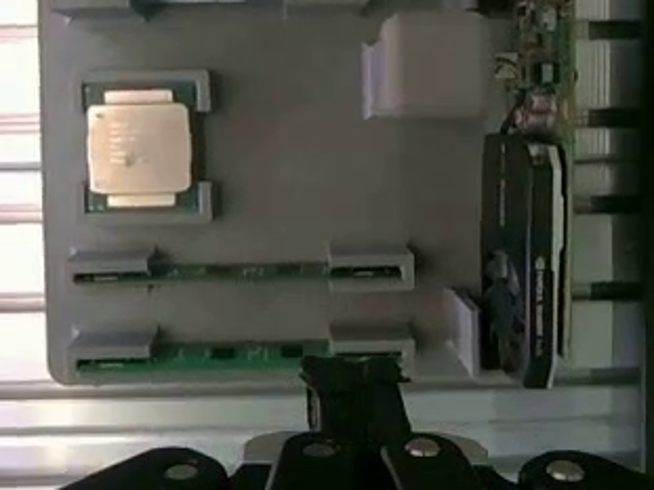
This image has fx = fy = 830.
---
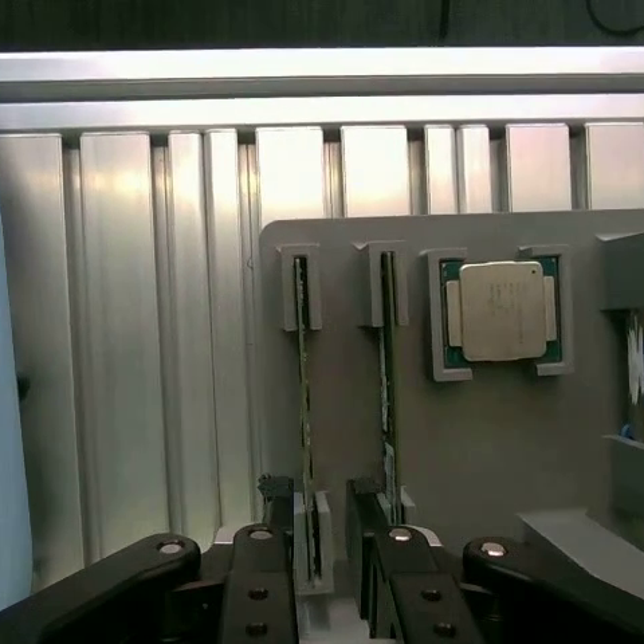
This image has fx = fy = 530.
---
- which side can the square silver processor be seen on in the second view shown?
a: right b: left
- a
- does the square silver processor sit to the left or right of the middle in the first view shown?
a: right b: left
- b
